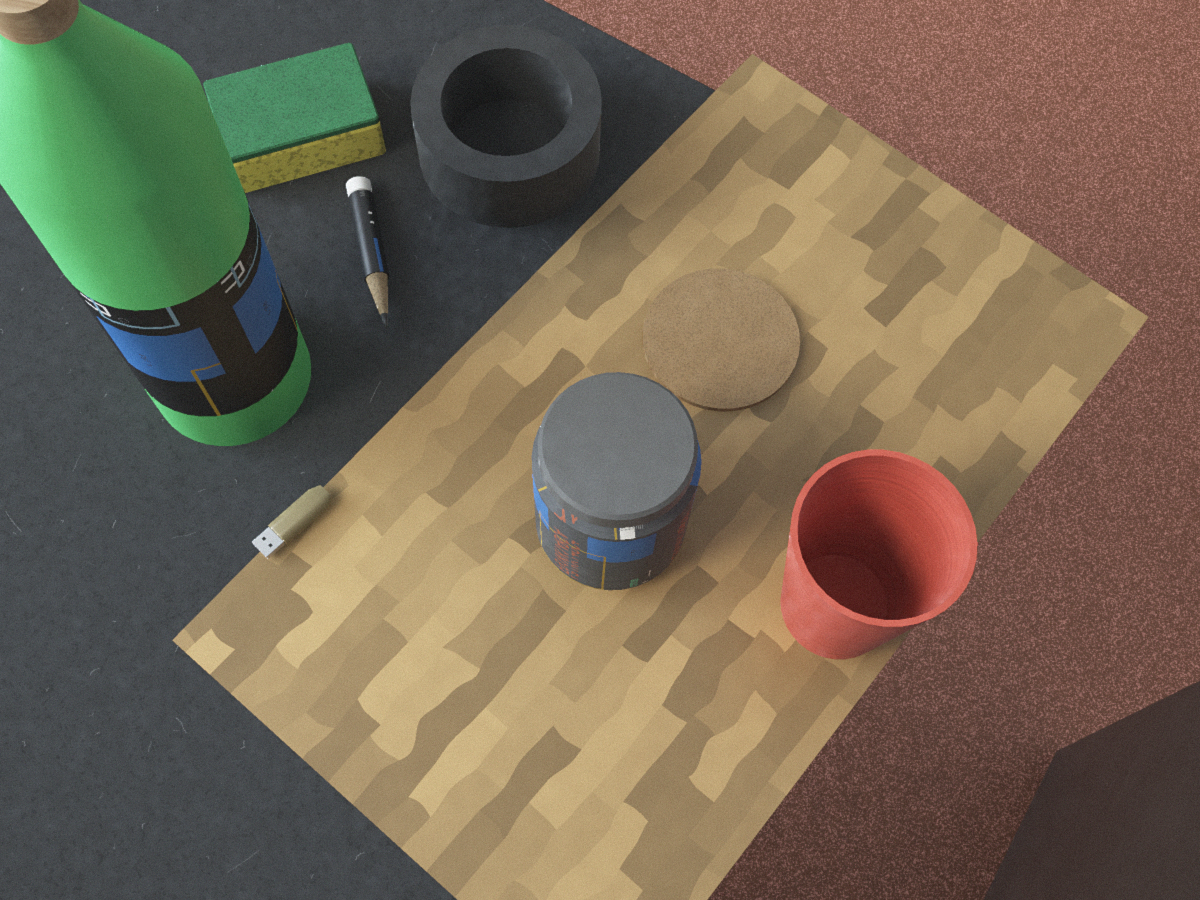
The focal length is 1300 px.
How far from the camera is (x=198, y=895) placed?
628mm

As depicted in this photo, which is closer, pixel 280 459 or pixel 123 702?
pixel 123 702

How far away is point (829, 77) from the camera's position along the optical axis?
1799mm

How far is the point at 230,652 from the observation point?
67.3 centimetres

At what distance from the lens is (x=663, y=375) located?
2.413ft

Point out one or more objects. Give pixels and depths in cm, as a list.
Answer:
- marker (369, 241): 75.4 cm
- sponge (296, 116): 75.9 cm

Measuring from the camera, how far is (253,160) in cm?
75.6

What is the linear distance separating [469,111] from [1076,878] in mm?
833

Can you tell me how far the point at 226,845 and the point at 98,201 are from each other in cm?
32.0

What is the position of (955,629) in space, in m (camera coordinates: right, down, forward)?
(0.410, 0.207, 1.502)

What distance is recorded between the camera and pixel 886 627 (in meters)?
0.57

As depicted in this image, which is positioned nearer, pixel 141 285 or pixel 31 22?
pixel 31 22

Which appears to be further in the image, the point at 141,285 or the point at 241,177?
the point at 241,177

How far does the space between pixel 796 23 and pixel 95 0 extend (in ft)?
3.96

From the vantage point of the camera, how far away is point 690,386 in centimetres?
73.3

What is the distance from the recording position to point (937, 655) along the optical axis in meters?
1.49

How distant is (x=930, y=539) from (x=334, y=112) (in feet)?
1.37

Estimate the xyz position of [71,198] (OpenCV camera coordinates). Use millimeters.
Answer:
(-203, -96, 499)
